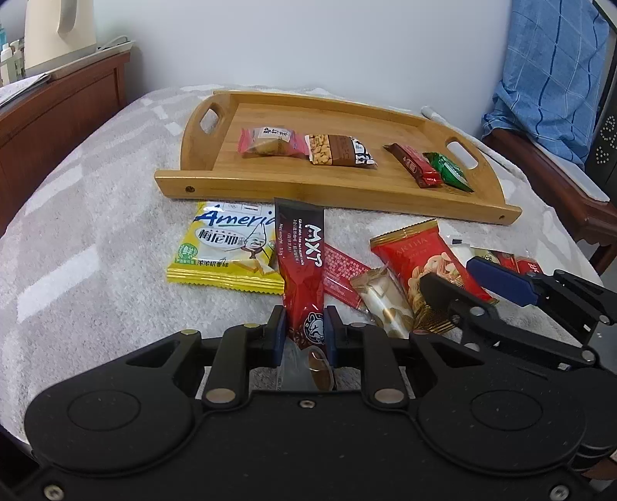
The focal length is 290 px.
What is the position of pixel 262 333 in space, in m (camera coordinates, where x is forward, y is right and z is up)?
(0.106, -0.017, -0.035)

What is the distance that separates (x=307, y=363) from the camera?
13.7 cm

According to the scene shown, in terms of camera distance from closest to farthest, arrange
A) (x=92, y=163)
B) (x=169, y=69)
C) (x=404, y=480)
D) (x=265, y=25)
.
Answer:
1. (x=404, y=480)
2. (x=92, y=163)
3. (x=265, y=25)
4. (x=169, y=69)

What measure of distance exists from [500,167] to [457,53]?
0.360m

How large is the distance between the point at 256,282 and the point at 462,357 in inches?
4.93

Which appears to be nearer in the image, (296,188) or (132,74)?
(296,188)

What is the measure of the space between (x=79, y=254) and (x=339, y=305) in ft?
0.695

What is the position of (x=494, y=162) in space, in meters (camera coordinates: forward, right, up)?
(0.459, 0.367, 0.158)

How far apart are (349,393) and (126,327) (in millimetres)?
159

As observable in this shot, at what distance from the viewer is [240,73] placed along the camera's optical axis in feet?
1.941

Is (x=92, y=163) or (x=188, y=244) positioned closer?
(x=188, y=244)

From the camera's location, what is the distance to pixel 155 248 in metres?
0.196

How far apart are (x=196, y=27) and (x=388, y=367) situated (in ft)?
2.404

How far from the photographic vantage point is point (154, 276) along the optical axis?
181mm

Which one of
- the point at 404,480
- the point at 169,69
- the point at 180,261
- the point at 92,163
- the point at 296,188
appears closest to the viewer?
the point at 404,480

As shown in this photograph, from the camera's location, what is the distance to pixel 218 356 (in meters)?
0.078

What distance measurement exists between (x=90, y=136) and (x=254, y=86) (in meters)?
0.368

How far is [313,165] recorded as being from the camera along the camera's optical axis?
27.9 cm

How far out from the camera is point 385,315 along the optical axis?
16.7cm

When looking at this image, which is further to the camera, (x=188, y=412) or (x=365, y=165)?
(x=365, y=165)

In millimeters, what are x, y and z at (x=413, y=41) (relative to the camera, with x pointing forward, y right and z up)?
(536, 262, 491)

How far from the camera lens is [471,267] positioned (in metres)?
0.177

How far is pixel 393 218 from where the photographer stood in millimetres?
255
